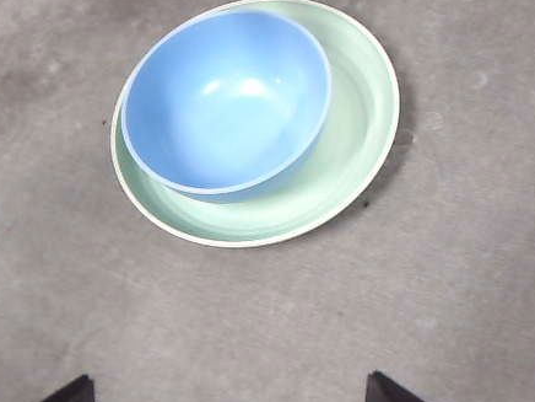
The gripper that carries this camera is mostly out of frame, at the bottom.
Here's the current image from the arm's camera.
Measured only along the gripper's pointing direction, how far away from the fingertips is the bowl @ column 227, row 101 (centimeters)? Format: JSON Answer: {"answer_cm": 32.7}
